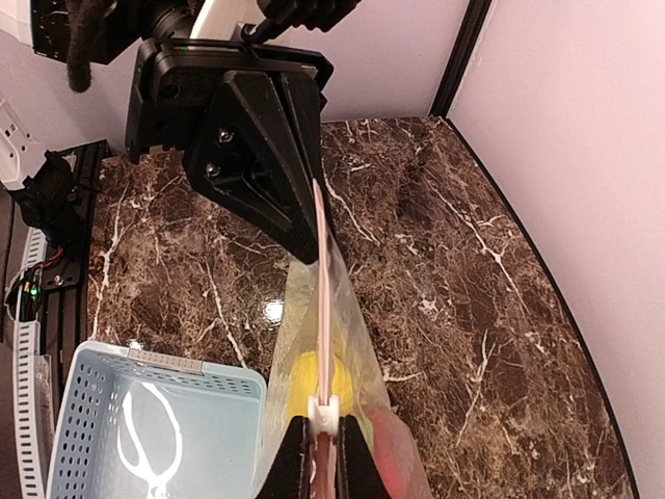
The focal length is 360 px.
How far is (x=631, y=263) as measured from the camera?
0.383 meters

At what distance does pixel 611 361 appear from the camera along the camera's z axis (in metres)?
0.422

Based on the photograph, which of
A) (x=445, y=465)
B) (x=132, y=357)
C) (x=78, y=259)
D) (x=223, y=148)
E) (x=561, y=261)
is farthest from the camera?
(x=561, y=261)

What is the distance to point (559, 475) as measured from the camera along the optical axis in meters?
0.348

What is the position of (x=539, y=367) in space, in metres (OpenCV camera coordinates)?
(0.316, 0.171, 0.434)

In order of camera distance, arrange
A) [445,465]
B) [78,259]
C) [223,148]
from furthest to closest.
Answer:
[78,259], [445,465], [223,148]

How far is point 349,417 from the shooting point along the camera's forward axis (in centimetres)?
8.8

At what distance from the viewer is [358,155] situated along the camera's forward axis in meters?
0.616

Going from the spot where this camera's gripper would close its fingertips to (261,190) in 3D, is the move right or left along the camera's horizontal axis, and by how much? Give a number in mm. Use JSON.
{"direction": "left", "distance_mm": 29}

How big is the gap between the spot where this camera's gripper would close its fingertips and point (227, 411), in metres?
0.321

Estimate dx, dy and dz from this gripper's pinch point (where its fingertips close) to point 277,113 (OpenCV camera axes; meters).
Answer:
(-0.018, -0.105, 0.039)

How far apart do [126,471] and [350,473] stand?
0.391 metres

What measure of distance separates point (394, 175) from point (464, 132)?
0.820 ft

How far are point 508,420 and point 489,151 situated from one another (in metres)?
0.504

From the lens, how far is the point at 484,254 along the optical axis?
1.741ft

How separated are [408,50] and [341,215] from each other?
381 millimetres

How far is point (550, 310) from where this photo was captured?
1.598ft

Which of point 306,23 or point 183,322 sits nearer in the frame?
point 306,23

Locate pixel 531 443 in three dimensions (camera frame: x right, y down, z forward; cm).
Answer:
(28.1, 25.9, 37.4)

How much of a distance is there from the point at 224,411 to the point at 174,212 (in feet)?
0.986

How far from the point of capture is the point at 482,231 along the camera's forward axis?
555 mm

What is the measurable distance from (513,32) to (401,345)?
57.6 cm

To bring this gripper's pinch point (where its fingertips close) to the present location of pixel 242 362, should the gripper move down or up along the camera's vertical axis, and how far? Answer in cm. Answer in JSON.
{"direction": "down", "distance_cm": 8.1}

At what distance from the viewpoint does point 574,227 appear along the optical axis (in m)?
0.482

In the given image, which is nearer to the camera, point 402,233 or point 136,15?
point 136,15

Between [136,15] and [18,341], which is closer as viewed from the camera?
[136,15]

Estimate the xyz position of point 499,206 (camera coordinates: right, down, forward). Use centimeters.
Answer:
(32.2, -8.0, 59.2)
